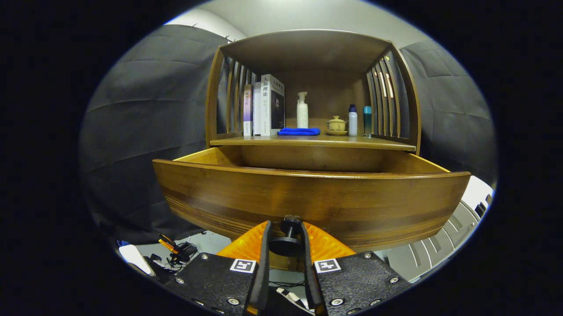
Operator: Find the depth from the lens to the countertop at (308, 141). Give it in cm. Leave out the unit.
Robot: 29.3
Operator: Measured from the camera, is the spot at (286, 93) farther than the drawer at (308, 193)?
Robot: Yes.
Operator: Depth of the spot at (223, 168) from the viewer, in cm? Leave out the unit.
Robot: 14.7
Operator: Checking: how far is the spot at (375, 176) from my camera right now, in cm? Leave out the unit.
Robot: 11.0
